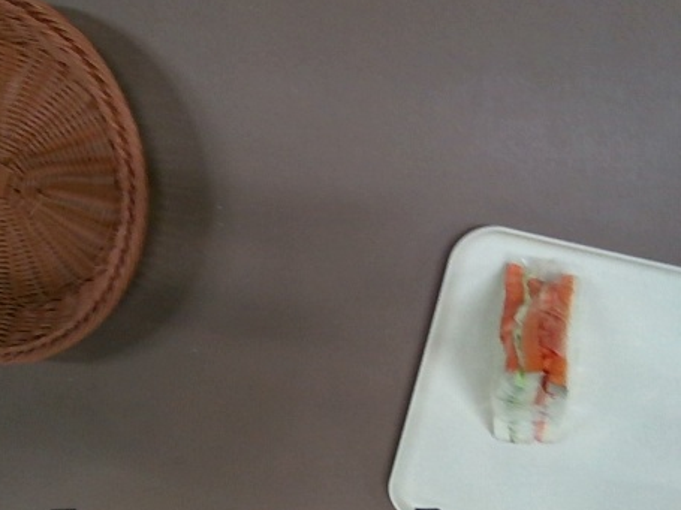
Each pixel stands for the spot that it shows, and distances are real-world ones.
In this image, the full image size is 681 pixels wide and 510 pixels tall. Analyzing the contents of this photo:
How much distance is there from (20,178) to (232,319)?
208 mm

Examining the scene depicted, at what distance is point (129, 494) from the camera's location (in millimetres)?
533

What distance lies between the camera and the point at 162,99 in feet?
1.520

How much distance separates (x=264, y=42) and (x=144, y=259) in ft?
0.661

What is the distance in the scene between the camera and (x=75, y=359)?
514 mm

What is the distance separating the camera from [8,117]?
18.10 inches

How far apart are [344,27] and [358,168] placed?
10.3 centimetres

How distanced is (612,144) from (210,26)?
313 millimetres

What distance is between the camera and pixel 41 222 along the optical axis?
47.6 centimetres

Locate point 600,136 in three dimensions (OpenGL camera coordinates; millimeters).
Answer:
(189, 86, -432)

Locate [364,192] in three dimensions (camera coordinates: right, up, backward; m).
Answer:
(0.018, 0.049, -0.459)

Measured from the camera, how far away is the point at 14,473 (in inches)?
21.46

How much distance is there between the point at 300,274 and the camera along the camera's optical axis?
1.563ft

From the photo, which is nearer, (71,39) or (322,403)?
(71,39)

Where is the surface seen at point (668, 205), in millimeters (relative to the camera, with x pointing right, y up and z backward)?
(241, 36, -434)

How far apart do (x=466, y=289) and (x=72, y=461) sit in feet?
1.312

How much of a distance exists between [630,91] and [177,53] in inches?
13.29

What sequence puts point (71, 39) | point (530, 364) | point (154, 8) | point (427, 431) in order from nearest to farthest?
1. point (530, 364)
2. point (71, 39)
3. point (154, 8)
4. point (427, 431)

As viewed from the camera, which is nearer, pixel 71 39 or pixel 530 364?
pixel 530 364

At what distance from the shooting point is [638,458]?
467 mm

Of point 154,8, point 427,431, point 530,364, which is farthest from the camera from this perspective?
point 427,431

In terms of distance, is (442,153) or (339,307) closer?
(442,153)

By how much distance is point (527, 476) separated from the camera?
481 mm
